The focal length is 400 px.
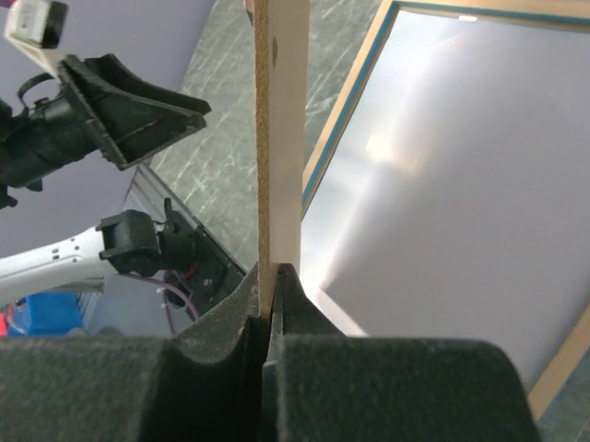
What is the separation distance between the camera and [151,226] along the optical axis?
23.55 inches

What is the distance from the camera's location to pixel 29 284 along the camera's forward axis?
516 millimetres

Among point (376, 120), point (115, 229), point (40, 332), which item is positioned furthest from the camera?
point (40, 332)

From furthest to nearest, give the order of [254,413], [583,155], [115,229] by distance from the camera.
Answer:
1. [115,229]
2. [583,155]
3. [254,413]

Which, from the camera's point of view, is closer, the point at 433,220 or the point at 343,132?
the point at 433,220

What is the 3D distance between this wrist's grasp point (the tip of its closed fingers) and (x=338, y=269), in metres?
0.336

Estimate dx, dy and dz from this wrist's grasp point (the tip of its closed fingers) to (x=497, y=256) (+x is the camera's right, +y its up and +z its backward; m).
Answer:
(0.190, -0.014, -0.212)

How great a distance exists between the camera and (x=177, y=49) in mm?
781

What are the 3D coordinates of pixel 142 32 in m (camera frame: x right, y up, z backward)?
(-0.283, 0.350, -0.732)

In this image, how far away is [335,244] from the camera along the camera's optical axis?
0.485 meters

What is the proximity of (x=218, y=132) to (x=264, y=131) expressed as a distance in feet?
2.017

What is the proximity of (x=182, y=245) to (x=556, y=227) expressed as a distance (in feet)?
1.662

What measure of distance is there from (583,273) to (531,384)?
10.1 centimetres

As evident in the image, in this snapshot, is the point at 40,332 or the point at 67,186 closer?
the point at 67,186

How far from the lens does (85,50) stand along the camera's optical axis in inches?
27.11

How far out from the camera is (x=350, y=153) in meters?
0.488

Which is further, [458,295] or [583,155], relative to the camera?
[458,295]

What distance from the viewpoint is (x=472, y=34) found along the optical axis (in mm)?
405

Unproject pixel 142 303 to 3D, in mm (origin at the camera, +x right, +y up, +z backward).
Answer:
(-298, -161, -775)

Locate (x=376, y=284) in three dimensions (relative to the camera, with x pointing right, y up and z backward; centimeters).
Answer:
(8.9, -7.0, -44.0)

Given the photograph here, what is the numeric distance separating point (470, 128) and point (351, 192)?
0.485 ft

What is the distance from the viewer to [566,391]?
1.032 ft

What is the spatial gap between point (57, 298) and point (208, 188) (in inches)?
21.91

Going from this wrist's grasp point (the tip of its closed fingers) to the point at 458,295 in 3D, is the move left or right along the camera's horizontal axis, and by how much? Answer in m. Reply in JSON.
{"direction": "right", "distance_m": 0.163}

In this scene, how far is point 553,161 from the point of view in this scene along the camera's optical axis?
13.46 inches

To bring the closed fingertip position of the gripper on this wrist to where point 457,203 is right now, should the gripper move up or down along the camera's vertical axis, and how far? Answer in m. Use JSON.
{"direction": "up", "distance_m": 0.036}

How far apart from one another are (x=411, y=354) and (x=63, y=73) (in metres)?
0.374
